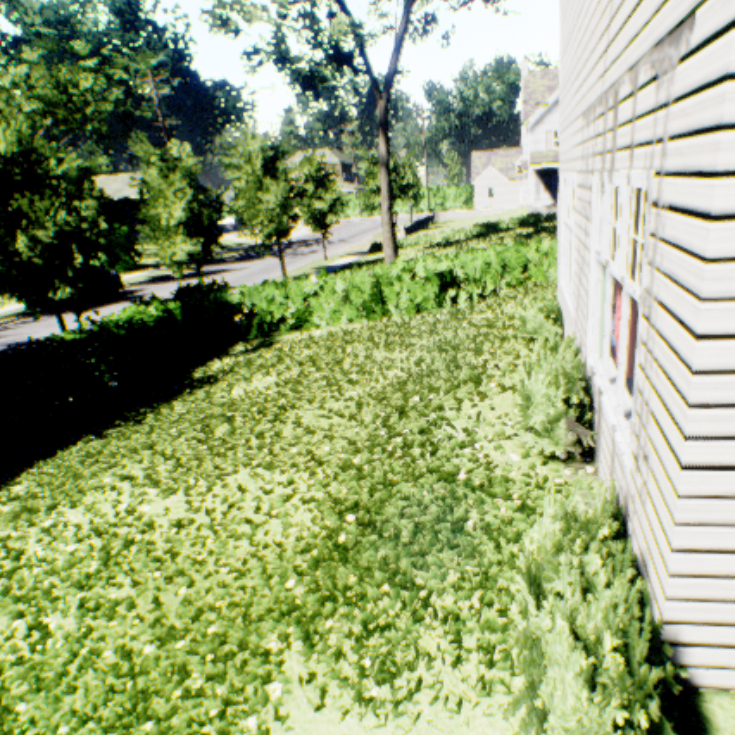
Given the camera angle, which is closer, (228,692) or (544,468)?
(228,692)

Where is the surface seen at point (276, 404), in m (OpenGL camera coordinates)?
(-1.65, -0.76, -10.75)

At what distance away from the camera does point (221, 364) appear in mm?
15272

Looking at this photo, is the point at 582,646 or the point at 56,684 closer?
the point at 582,646

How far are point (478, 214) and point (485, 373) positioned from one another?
60.3 metres

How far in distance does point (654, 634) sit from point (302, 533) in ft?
12.5

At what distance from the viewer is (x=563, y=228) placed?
34.9ft

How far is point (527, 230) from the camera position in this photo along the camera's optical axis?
32.5 meters

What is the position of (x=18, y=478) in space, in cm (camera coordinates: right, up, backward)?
(-603, -203, -1041)

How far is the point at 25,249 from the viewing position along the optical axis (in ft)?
49.5

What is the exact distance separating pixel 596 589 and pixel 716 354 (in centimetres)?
157

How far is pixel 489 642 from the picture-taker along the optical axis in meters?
3.54

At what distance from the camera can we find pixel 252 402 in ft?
36.9

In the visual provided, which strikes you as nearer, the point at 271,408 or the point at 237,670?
the point at 237,670

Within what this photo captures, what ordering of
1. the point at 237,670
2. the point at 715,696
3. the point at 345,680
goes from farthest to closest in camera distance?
the point at 237,670 → the point at 345,680 → the point at 715,696

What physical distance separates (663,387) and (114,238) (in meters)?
15.8

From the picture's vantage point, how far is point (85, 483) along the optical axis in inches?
362

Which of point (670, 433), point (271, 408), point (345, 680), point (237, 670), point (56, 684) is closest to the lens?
point (670, 433)

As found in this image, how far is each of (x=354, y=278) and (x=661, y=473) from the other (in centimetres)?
1417

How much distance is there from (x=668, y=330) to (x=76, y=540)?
727 cm

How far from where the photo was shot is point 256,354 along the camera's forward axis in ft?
51.2

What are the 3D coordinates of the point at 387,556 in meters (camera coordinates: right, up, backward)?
(0.18, -1.63, -4.60)

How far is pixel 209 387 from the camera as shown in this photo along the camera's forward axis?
13282 millimetres
